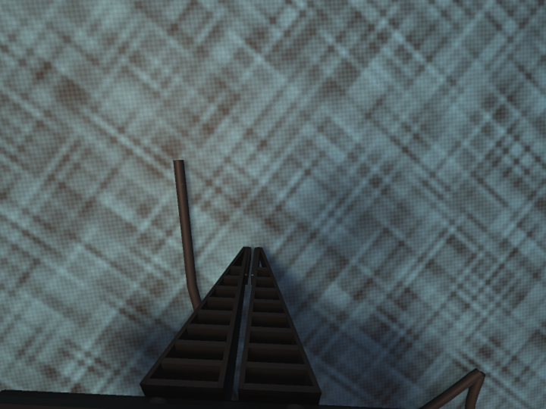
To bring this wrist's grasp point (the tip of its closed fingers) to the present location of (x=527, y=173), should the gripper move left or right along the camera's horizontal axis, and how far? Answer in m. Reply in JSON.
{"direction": "right", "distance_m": 0.143}

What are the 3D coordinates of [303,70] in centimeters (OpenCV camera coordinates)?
(1.4, -6.3, 13.6)

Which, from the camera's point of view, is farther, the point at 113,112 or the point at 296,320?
the point at 296,320

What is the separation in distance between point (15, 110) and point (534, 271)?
0.27 m

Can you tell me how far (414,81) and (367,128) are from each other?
0.105 ft

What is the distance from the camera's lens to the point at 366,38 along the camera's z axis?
5.36 inches

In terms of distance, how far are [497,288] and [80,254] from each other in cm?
21.7

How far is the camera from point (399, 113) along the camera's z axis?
0.14m

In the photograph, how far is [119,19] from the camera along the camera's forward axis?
0.13 metres

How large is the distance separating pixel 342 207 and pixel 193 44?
0.10 m

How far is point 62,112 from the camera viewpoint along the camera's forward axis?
0.423 feet

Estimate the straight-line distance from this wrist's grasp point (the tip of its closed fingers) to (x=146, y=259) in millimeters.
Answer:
51

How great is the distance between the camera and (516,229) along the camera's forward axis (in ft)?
0.51

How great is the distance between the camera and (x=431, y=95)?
14.2 cm

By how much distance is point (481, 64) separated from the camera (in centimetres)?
14.3

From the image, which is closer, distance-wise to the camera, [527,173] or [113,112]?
[113,112]

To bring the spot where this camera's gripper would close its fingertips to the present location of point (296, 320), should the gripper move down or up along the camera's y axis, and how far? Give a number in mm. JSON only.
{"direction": "down", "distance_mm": 37}

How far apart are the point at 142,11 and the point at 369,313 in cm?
18.1

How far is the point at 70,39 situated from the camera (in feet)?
0.41

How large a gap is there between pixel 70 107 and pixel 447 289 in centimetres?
20.6

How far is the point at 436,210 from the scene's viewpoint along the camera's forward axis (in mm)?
150

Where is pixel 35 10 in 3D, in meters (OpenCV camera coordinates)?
(-0.101, -0.082, 0.123)

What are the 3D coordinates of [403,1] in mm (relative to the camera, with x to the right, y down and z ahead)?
(61, -95, 136)

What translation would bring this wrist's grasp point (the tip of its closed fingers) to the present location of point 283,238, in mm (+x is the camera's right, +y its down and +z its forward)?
(15, -6, 3)
